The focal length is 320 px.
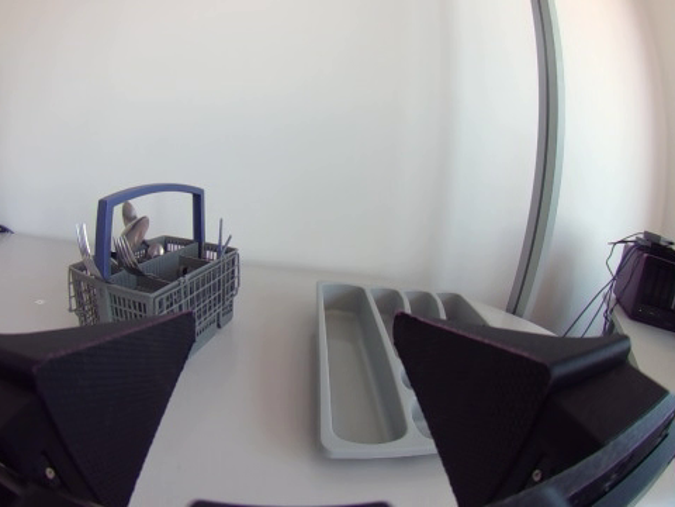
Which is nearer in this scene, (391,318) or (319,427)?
(319,427)

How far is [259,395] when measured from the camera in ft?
1.09

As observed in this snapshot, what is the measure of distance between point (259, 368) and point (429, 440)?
9.04 inches

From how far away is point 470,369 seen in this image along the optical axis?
0.07m

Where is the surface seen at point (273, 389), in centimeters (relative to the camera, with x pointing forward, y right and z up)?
(34.8, -7.2, -16.1)

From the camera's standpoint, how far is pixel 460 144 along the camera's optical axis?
79.5 centimetres

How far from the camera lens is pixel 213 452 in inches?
9.34

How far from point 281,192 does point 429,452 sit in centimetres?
66.1

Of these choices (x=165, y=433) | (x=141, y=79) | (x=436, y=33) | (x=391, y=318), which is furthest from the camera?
(x=436, y=33)

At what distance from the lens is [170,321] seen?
0.254 ft

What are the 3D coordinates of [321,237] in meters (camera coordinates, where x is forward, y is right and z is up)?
(0.813, -0.041, 0.041)

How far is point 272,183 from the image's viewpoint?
0.76 meters

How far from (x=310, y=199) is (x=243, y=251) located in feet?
0.71

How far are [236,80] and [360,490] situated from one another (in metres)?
0.83

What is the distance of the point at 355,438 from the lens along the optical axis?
0.29 m

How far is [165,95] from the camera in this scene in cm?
66.2

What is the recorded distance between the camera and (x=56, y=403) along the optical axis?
3.4 cm

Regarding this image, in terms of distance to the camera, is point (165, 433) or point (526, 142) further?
point (526, 142)

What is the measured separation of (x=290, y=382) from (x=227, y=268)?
185 millimetres

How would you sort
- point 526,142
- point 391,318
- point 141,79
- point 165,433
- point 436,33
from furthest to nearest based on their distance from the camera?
1. point 526,142
2. point 436,33
3. point 141,79
4. point 391,318
5. point 165,433

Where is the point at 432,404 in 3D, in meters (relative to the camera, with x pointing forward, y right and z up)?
(0.079, 0.027, -0.042)

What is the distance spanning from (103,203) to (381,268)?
2.295 feet

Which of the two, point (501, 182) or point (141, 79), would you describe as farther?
point (501, 182)
